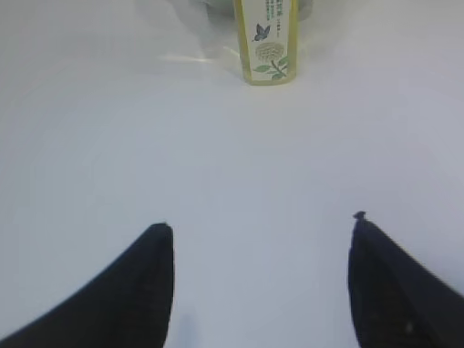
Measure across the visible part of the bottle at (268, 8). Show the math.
True size ≈ 5.8 cm
Opposite edges: (234, 8), (297, 8)
Apparent size = 297 - 234 = 63 px
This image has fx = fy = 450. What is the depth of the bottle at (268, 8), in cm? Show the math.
Depth = focal length * true size / apparent size = 450 * 5.8 / 63 = 41.4 cm
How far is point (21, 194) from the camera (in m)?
0.42
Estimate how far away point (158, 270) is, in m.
0.10
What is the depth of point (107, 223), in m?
0.40
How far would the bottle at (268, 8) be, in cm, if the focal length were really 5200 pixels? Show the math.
Depth = focal length * true size / apparent size = 5200 * 5.8 / 63 = 478.7 cm
